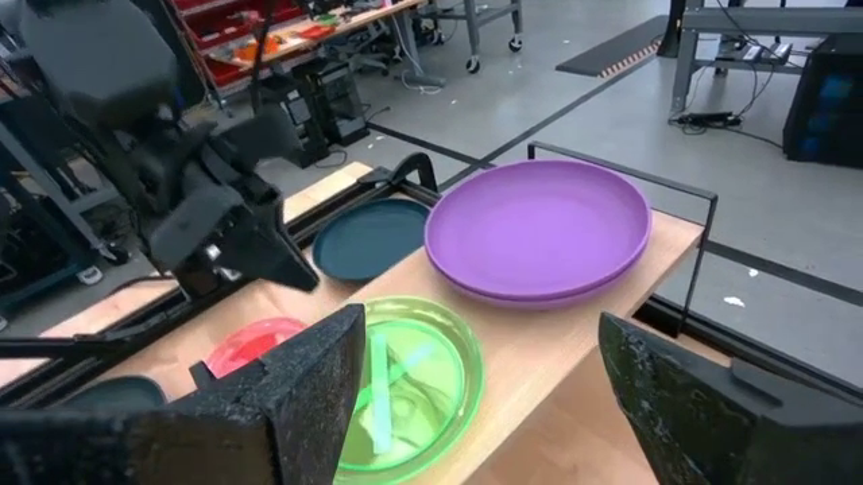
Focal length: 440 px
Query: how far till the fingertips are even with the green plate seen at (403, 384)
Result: 17.3 centimeters
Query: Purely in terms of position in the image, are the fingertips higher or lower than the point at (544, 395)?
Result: higher
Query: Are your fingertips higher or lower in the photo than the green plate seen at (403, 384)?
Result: higher
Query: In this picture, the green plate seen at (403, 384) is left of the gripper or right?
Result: left
